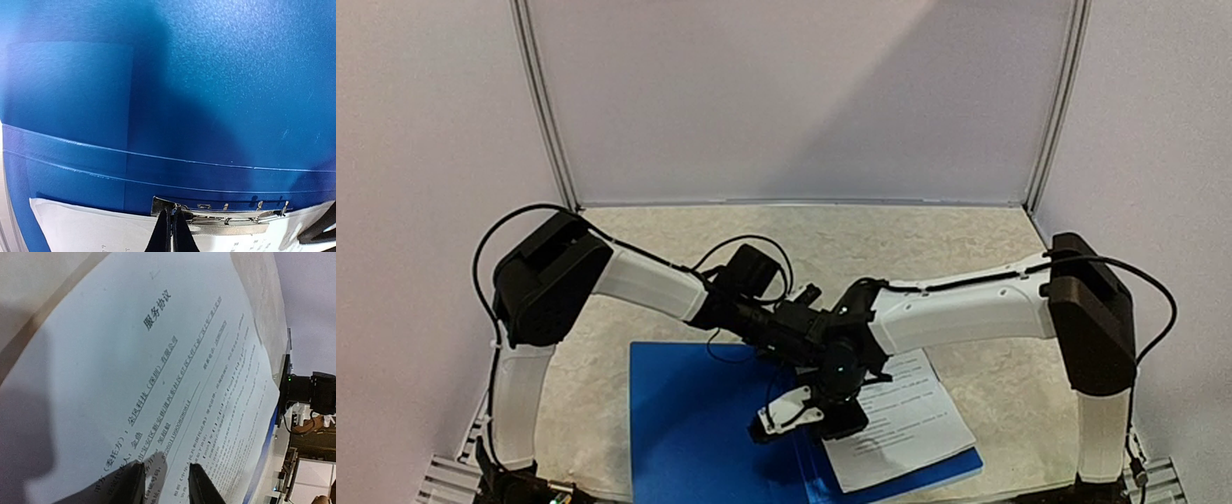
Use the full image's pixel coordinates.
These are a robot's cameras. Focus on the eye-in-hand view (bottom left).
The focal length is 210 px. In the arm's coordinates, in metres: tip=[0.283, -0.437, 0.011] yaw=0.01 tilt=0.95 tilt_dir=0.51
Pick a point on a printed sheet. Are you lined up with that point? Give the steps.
Printed sheet: pixel (155, 361)
Spot straight below the gripper: (152, 467)
Offset right in the picture ≈ 0.003 m
Offset up in the picture ≈ 0.053 m
Picture right, in the arm's axes = (cos(yaw), sin(yaw)) = (cos(0.01), sin(0.01)) = (1.000, 0.010)
Picture up, in the arm's axes = (-sin(yaw), cos(yaw)) = (-0.010, 1.000)
Move = offset right × picture right + offset up × picture up = 0.003 × (1.000, 0.010) + 0.053 × (-0.010, 1.000) = (0.002, 0.053) m
Goal = tip + move = (0.283, -0.437) + (0.002, 0.053) = (0.285, -0.384) m
Length of the move = √(0.002² + 0.053²) = 0.053 m
Lined up (within 0.02 m)? 0.053 ≥ 0.02, so no
